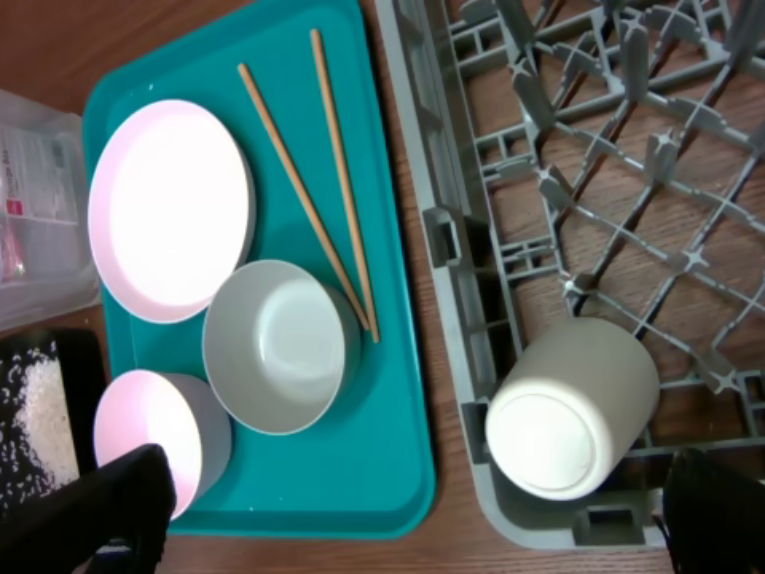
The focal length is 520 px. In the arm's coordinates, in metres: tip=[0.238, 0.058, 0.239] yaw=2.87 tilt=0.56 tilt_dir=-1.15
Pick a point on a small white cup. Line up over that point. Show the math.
Small white cup: at (572, 423)
Spot straight below the gripper: (539, 361)
Gap right in the image ≈ 0.016 m
Gap up in the image ≈ -0.023 m
Image right, in the arm's axes = (cos(yaw), sin(yaw)) = (cos(2.87), sin(2.87)) = (-0.963, 0.268)
Image up, in the arm's axes = (-sin(yaw), cos(yaw)) = (-0.268, -0.963)
Move = gap right * image right + gap up * image up = 0.016 * (-0.963, 0.268) + (-0.023) * (-0.268, -0.963) = (-0.009, 0.026) m
Target = tip + move = (0.238, 0.058) + (-0.009, 0.026) = (0.229, 0.084) m
Length of the move = sqrt((-0.009)^2 + 0.026^2) = 0.028 m
Lined up already (within 0.02 m)? 0.028 >= 0.02, so no
